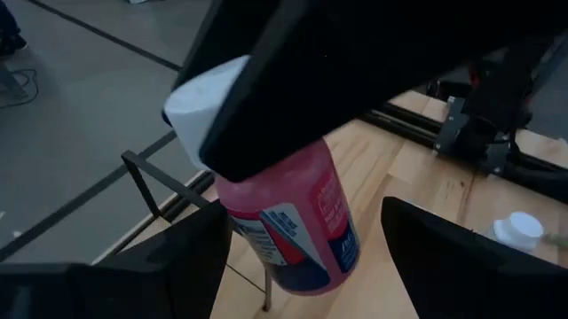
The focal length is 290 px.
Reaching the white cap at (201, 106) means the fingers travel 0.029 metres left, 0.045 metres up and 0.033 metres back.
